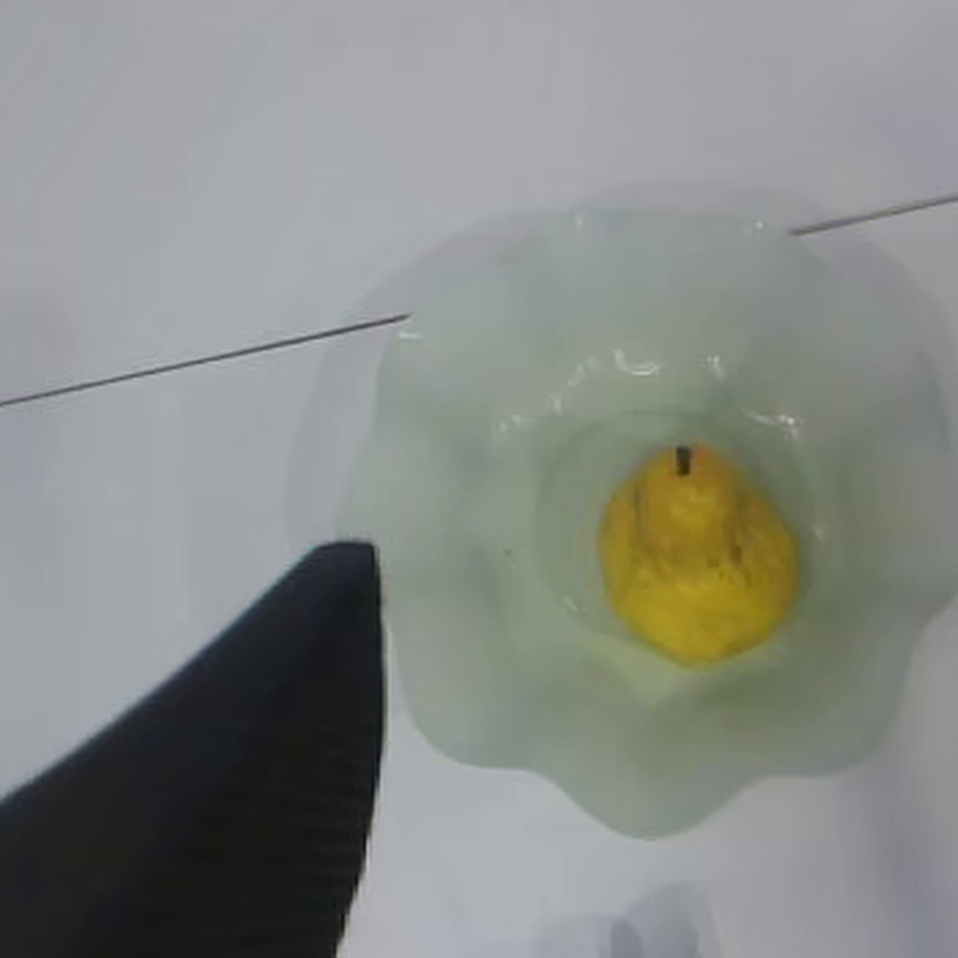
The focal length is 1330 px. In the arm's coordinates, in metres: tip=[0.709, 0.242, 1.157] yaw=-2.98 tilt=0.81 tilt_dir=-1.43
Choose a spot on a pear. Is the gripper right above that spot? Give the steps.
Pear: pixel (701, 552)
Going straight down, the gripper lands at: (629, 838)
Error right in the image ~ 0.022 m
Error up in the image ~ 0.085 m
Image right, in the arm's axes = (cos(yaw), sin(yaw)) = (cos(-2.98), sin(-2.98)) = (-0.987, -0.161)
Image up, in the arm's axes = (-sin(yaw), cos(yaw)) = (0.161, -0.987)
Move = error right * image right + error up * image up = 0.022 * (-0.987, -0.161) + 0.085 * (0.161, -0.987) = (-0.008, -0.087) m
New position = tip + move = (0.709, 0.242) + (-0.008, -0.087) = (0.701, 0.155) m
Length of the move = sqrt((-0.008)**2 + (-0.087)**2) = 0.087 m
Lined up (within 0.02 m)? 0.087 >= 0.02, so no
